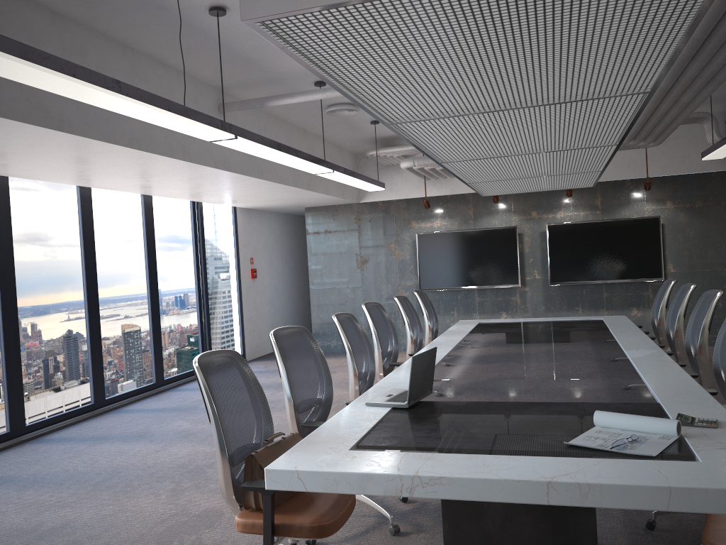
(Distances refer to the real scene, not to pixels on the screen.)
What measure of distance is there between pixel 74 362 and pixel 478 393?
5.00 meters

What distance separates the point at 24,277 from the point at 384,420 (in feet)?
15.5

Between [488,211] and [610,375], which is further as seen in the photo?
[488,211]

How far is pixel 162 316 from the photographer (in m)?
8.43

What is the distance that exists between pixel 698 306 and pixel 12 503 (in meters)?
5.36

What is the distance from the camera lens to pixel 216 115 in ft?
20.4

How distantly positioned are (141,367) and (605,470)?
22.3ft

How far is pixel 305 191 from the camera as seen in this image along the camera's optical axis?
8512mm

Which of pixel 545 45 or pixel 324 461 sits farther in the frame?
pixel 324 461

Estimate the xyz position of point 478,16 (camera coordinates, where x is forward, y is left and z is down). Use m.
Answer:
(2.01, -0.37, -0.82)

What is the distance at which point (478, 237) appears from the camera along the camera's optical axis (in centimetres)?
999

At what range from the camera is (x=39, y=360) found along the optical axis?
6411 millimetres

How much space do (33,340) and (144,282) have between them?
1924 mm

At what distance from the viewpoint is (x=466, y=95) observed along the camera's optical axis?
2997 mm

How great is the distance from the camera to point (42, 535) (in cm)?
384

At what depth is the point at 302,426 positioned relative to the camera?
3606 mm

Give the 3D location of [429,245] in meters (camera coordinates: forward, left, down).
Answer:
(10.22, -1.08, -0.43)

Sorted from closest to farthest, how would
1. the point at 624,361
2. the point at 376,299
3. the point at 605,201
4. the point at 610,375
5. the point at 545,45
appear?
the point at 545,45 < the point at 610,375 < the point at 624,361 < the point at 605,201 < the point at 376,299

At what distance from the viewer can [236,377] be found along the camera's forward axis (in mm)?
3035

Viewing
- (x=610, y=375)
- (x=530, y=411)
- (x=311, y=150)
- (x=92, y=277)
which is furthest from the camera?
(x=311, y=150)

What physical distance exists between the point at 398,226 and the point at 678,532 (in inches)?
296

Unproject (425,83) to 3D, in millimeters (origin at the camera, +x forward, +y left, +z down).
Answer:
(2747, -274, -825)
